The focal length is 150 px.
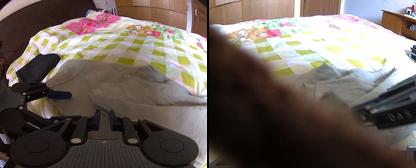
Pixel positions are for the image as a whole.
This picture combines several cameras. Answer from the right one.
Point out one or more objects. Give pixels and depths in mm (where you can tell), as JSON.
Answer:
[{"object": "wooden headboard shelf", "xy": [404, 22], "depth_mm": 1343}, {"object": "blurred brown sleeve", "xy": [264, 113]}]

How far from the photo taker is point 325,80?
286 millimetres

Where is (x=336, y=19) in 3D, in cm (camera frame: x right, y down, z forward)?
(18.5, -52.2, 110.4)

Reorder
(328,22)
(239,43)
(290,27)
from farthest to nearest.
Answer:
(328,22), (290,27), (239,43)

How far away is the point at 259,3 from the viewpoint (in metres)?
1.921

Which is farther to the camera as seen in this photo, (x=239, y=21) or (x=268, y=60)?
(x=239, y=21)

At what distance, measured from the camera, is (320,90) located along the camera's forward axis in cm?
25.2

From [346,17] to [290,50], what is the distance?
3.558 ft

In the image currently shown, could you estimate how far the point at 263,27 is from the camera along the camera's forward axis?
2.749 ft

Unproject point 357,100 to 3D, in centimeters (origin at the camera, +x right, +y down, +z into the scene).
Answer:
(7.4, 2.6, 23.8)

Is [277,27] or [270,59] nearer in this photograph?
[270,59]

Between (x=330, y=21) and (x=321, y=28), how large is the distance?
0.236 meters

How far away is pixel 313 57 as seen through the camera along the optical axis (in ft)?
1.381

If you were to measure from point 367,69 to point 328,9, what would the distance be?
3047 mm

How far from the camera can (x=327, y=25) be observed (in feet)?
2.770

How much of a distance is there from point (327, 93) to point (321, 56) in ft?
0.713

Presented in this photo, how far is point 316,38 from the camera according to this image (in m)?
0.607

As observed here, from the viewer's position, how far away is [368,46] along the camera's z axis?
55.8 cm
